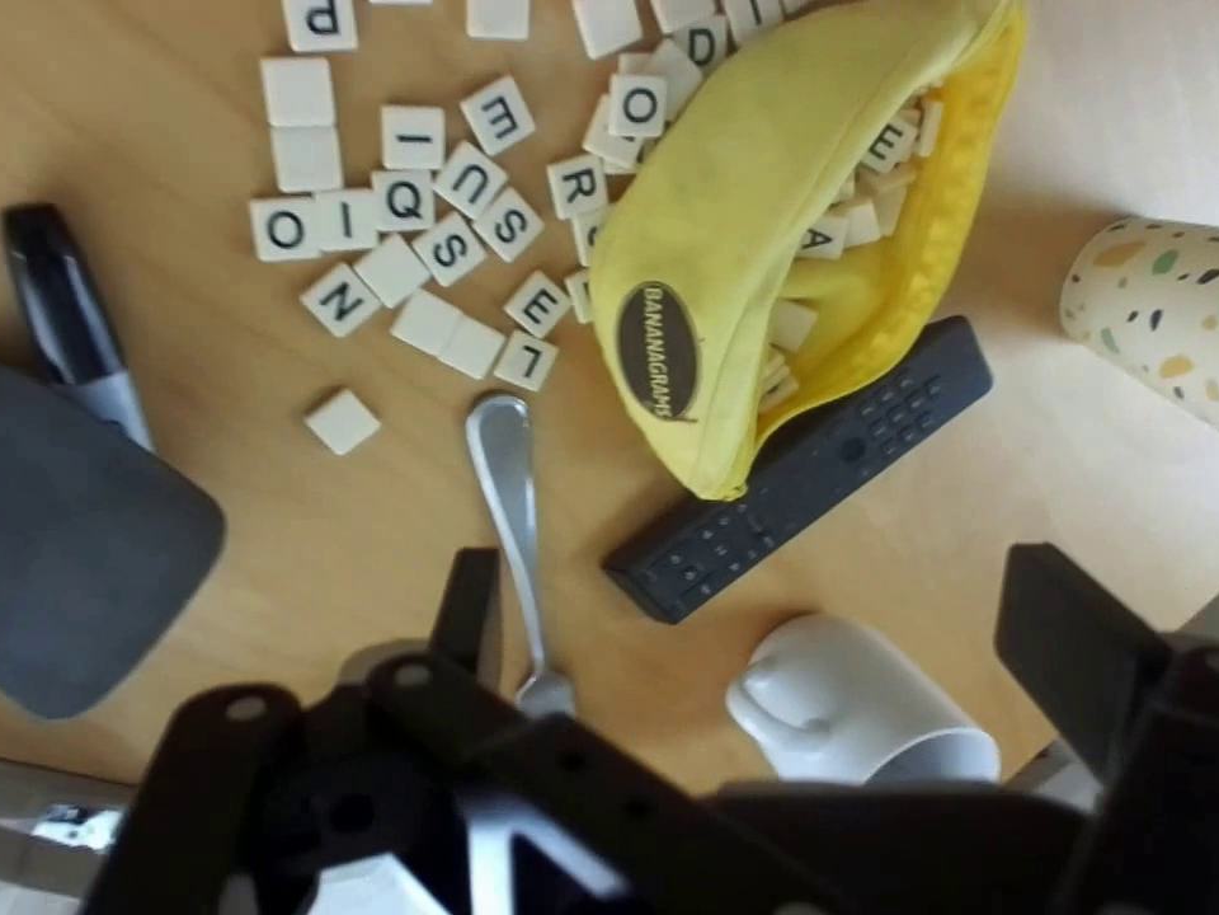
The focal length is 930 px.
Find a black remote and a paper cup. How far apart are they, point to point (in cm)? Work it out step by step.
Black remote: at (796, 470), depth ≈ 37.9 cm
Paper cup: at (1186, 329), depth ≈ 35.5 cm
Difference in the image plane ≈ 15.2 cm
Depth difference = 37.9 − 35.5 = 2.4 cm
Straight-line distance = √(difference in the image plane² + depth difference²) = √(15.2² + 2.4²) = 15.4 cm
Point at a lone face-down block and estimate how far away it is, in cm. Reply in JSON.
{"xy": [343, 421], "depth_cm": 32.4}
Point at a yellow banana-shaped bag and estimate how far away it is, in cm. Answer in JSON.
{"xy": [707, 240], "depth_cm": 30.7}
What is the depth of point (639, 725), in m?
0.45
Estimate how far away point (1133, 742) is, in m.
0.09
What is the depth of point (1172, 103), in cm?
38.6
